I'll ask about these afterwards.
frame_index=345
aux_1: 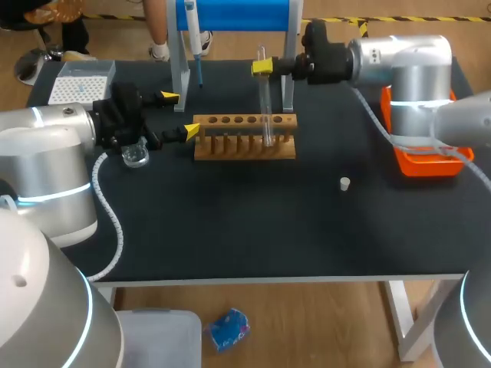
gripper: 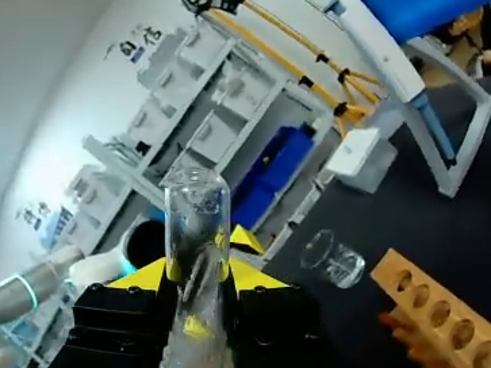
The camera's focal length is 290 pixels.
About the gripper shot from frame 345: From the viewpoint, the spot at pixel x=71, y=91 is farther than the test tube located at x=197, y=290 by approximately 2.05 metres.
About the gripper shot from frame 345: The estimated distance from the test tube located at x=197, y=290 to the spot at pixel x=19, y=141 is 2.97 metres.
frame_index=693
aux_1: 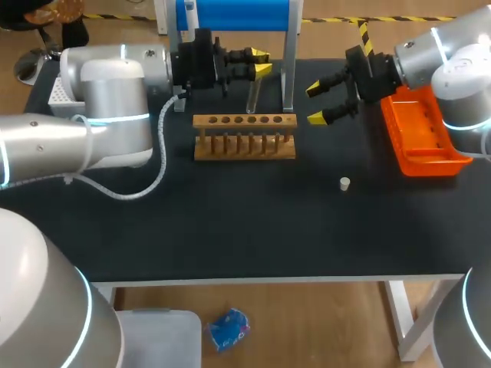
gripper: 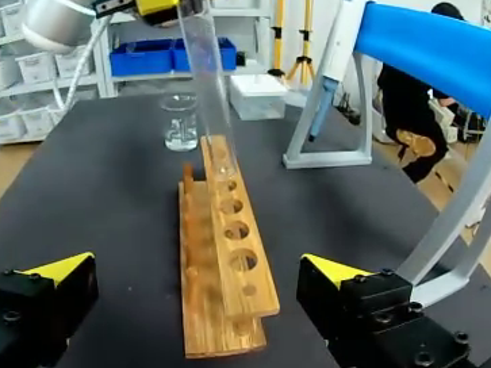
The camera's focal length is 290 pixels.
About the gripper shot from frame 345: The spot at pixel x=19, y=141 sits 2.11 metres from the camera.
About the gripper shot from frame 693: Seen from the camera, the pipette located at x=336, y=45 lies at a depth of 0.31 metres.
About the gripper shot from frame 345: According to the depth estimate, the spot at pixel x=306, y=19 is 2.15 metres from the camera.
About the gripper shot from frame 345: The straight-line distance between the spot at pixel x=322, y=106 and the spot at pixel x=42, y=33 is 2.24 metres.
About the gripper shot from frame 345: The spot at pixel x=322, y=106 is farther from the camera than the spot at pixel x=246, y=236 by 1.79 metres.
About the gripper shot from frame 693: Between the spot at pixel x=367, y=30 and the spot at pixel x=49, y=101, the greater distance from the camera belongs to the spot at pixel x=49, y=101.
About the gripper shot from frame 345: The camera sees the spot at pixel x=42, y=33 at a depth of 1.53 metres.
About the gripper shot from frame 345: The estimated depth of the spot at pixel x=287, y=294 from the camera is 0.09 metres.
